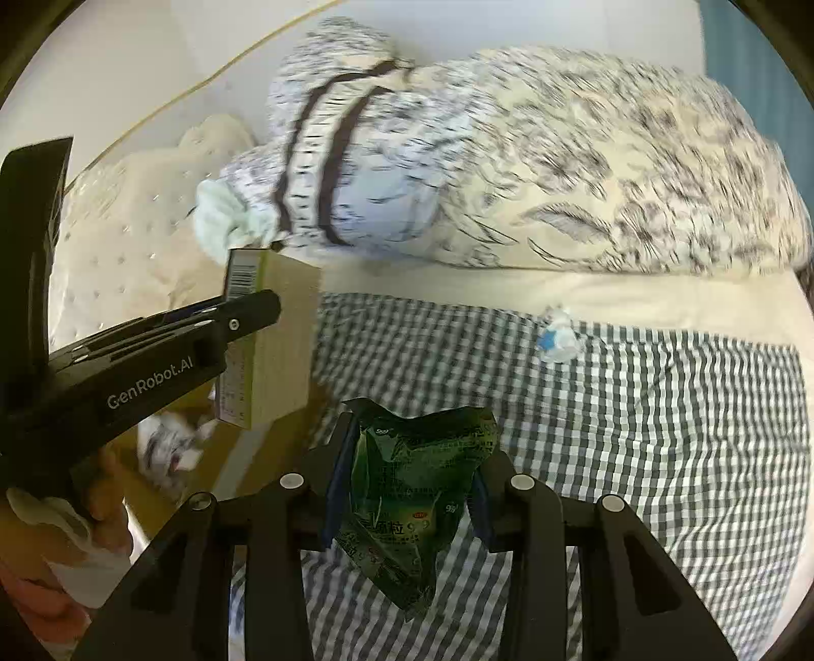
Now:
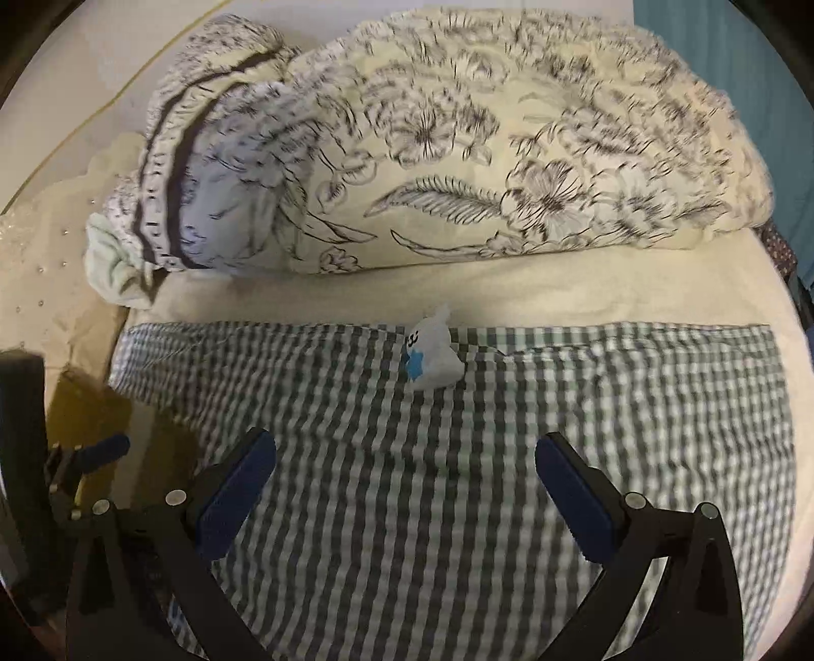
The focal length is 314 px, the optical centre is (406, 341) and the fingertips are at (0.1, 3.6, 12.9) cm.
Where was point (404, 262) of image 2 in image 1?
[532, 265]
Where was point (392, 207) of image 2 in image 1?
[533, 221]
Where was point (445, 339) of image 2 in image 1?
[571, 324]
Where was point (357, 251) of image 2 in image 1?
[500, 251]
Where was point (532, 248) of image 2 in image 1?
[627, 268]
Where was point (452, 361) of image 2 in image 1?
[573, 342]
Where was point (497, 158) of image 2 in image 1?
[609, 196]
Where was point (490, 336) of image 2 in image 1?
[595, 329]
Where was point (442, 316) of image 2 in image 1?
[567, 308]
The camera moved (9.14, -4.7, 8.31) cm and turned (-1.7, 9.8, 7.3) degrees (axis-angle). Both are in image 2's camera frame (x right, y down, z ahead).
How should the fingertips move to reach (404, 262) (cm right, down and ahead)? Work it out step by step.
Same point in image 1: (532, 265)
Lens distortion: too large to triangulate
Depth by eye ≈ 34.0 cm
Right of the camera ≈ -0.2 cm
Down from the camera ≈ -8.8 cm
Offset = (right, down, depth) - fingertips = (-0.2, -8.8, 34.0) - (0.1, 3.6, 12.9) = (-0.3, -12.4, 21.1) cm
Would closing now pinch that exact spot? no
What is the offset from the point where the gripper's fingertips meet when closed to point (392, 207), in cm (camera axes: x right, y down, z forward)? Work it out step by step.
Same point in image 1: (533, 221)
Lens distortion: too large to triangulate
Depth by eye ≈ 28.6 cm
Right of the camera ≈ -1.3 cm
Down from the camera ≈ -13.1 cm
Offset = (right, down, depth) - fingertips = (-1.3, -13.1, 28.6) - (0.1, 3.6, 12.9) = (-1.4, -16.7, 15.7) cm
Would closing now pinch that exact spot? no
